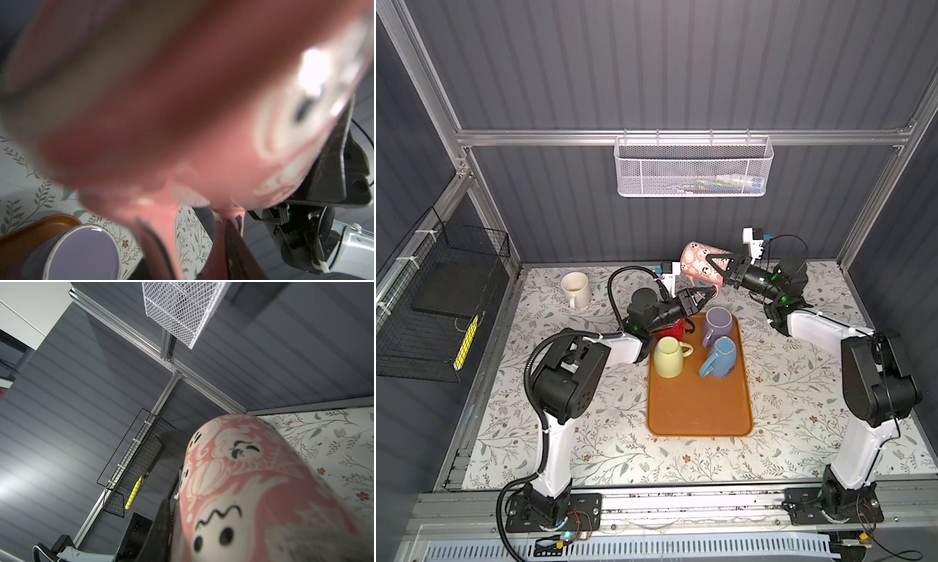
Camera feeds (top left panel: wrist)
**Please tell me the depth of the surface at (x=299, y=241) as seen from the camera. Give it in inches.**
Looks like 7.2 inches.

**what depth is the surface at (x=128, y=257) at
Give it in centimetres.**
29.1 centimetres or so.

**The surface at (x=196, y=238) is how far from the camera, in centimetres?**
Around 51.7 centimetres.

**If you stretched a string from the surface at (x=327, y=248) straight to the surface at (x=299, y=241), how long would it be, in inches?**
I'd say 1.7 inches.

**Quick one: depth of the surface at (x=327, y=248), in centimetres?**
It's 18.9 centimetres away.

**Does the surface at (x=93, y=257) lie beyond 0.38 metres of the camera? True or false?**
False.

